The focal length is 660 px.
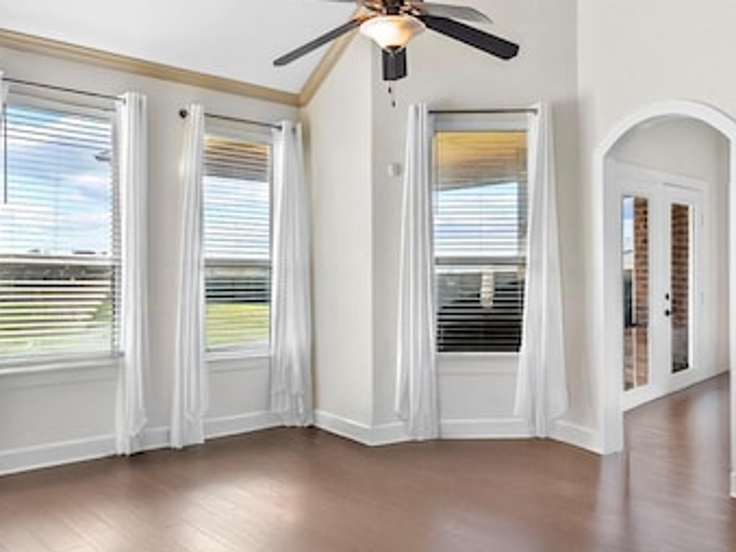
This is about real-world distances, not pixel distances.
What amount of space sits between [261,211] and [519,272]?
2.29 metres

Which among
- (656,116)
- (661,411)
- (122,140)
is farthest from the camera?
(661,411)

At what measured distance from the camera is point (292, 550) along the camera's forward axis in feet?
10.6

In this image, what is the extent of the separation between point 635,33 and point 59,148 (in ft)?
13.4

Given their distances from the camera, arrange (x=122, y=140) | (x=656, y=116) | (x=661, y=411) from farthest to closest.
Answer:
(x=661, y=411), (x=122, y=140), (x=656, y=116)

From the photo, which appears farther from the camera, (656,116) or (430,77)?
(430,77)

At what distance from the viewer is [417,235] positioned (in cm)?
505

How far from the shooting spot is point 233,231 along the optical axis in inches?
222

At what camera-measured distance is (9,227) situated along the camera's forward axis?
462cm

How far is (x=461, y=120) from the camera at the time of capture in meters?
5.09

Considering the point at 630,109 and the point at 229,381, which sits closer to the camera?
the point at 630,109

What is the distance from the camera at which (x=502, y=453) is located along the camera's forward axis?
4.76m

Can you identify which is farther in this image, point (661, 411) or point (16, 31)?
point (661, 411)

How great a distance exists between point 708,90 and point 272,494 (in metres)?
3.66

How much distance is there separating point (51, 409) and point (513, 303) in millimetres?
3505

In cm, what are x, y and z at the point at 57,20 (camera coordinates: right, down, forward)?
(-207, -171, 457)

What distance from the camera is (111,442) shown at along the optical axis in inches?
198

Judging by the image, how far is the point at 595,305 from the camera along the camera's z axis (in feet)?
15.6

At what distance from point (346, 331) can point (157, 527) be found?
228 cm

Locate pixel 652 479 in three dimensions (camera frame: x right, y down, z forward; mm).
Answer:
(1857, 1321, 4130)

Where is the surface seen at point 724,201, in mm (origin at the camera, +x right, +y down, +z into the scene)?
(4277, -895, 7607)

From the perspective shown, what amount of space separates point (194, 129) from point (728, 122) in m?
3.82

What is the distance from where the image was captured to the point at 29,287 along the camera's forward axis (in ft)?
15.5
